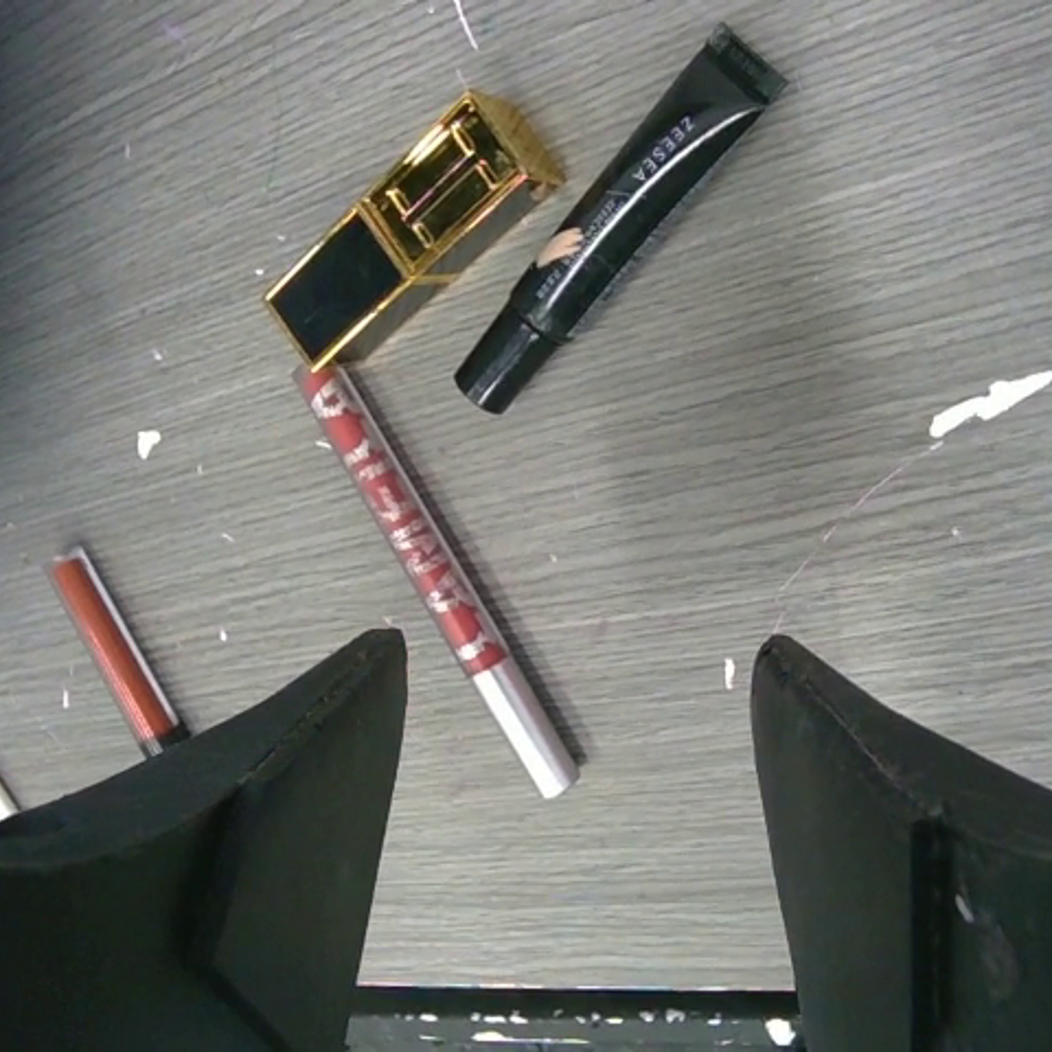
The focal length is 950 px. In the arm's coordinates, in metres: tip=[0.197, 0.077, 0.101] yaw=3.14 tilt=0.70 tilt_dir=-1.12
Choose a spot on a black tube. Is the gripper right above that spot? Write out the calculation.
Black tube: pixel (715, 99)
Where the gripper would land: (708, 523)
Error right in the image ~ 0.003 m
Error up in the image ~ 0.094 m
Image right, in the arm's axes = (cos(yaw), sin(yaw)) = (cos(3.14), sin(3.14)) = (-1.000, 0.002)
Image up, in the arm's axes = (-sin(yaw), cos(yaw)) = (-0.002, -1.000)
Move = error right * image right + error up * image up = 0.003 * (-1.000, 0.002) + 0.094 * (-0.002, -1.000) = (-0.003, -0.094) m
Target = tip + move = (0.197, 0.077) + (-0.003, -0.094) = (0.194, -0.017) m
Distance to move = sqrt((-0.003)**2 + (-0.094)**2) = 0.094 m
Lined up (within 0.02 m)? 0.094 >= 0.02, so no
